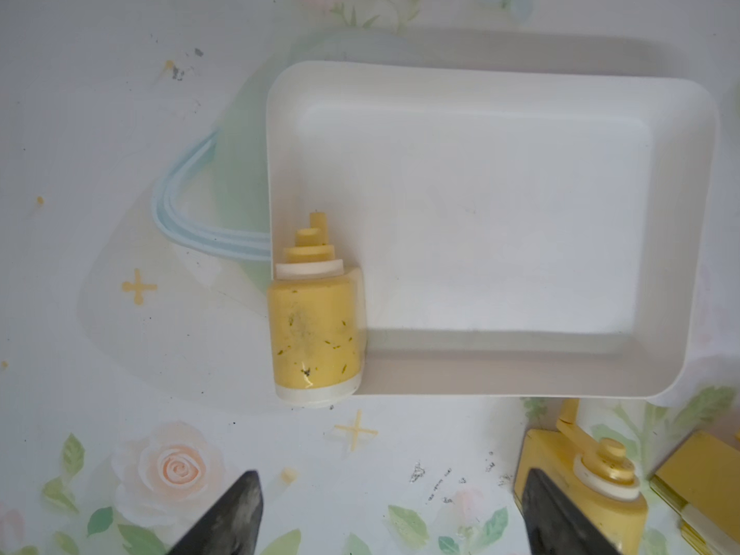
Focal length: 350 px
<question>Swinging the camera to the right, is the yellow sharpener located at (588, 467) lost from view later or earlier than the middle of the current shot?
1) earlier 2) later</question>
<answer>2) later</answer>
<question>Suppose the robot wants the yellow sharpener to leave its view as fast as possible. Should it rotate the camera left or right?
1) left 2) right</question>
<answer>1) left</answer>
